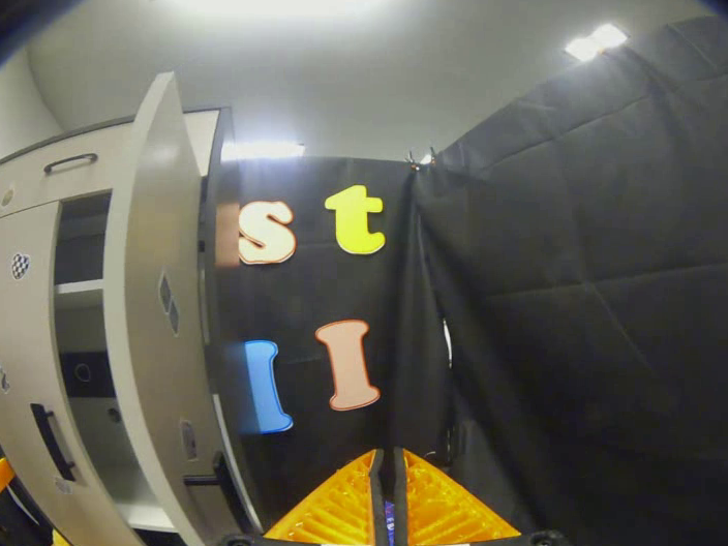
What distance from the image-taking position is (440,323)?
1.040 meters

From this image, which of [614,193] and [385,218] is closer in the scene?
[614,193]

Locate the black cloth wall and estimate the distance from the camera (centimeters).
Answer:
(635,326), 42.6 centimeters

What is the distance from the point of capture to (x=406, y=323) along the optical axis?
1.078m

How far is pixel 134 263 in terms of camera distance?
175 mm

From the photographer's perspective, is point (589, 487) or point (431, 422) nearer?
point (589, 487)

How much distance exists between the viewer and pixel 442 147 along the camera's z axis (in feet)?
4.249

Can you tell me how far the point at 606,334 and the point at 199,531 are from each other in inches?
26.08

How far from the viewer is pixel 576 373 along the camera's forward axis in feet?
1.753

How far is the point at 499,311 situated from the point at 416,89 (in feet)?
4.519

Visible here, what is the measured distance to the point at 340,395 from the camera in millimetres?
940

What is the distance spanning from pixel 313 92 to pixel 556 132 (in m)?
1.320

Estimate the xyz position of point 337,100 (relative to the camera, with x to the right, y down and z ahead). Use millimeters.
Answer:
(-150, -1005, 1494)

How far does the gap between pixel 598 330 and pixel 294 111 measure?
5.428 feet

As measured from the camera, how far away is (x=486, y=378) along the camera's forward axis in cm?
82.1

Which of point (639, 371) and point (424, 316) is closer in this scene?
point (639, 371)

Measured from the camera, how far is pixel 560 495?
0.507 metres

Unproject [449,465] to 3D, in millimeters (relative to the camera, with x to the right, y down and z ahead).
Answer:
(275, 719, 900)
